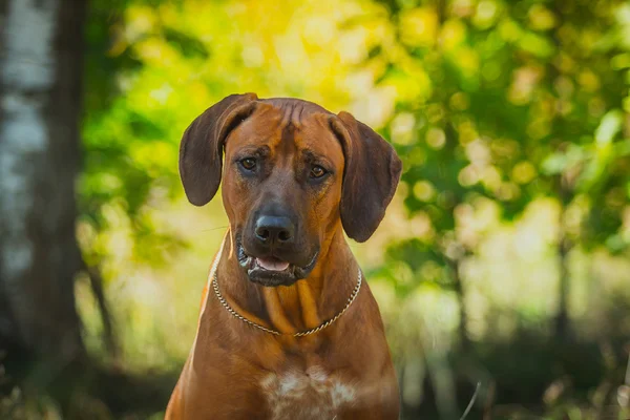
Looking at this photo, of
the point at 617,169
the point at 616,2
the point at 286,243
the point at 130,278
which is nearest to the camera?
the point at 286,243

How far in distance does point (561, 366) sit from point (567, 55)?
2282 millimetres

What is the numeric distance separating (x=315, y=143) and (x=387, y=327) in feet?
11.7

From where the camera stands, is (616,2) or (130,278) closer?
(616,2)

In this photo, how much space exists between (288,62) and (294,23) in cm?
41

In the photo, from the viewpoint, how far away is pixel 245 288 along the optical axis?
3.42 metres

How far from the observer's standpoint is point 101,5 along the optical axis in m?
6.76

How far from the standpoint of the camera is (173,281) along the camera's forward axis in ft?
26.5

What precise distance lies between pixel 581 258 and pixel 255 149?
17.1 feet

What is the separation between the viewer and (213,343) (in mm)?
3318

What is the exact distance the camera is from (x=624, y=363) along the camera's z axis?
277 inches

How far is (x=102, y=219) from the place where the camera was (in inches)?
279

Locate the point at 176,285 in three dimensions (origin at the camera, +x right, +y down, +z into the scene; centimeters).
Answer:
(-117, 64, 794)

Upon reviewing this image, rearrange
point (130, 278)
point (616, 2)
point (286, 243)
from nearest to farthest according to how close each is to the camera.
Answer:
point (286, 243) → point (616, 2) → point (130, 278)

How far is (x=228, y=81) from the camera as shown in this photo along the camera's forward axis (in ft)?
23.8

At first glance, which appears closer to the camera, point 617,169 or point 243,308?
point 243,308

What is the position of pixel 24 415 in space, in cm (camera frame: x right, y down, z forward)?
(-153, 108, 490)

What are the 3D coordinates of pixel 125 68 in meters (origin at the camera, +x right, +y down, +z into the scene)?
(-1.36, -1.02, 6.71)

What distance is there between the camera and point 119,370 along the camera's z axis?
6.75 m

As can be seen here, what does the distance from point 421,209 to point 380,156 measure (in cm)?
244

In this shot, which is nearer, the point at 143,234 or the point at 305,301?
the point at 305,301

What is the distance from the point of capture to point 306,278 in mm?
3445

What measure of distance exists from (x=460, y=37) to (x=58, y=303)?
3.16 meters
